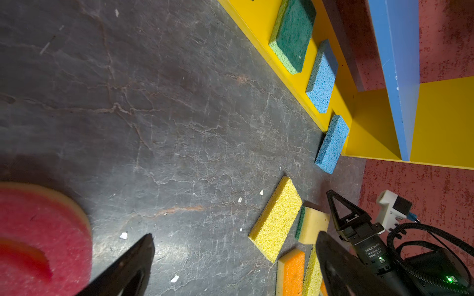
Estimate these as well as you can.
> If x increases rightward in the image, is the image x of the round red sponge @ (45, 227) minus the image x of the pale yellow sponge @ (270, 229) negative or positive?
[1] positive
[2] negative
[2] negative
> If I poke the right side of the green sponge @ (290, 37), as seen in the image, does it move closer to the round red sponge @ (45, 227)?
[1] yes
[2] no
[1] yes
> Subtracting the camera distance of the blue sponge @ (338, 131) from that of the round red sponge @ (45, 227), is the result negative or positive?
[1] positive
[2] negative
[2] negative
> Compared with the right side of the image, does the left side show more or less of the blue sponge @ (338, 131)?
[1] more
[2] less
[2] less
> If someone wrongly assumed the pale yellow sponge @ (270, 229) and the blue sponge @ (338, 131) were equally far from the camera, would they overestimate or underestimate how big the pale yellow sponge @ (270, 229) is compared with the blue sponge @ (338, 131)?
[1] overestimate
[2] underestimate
[1] overestimate
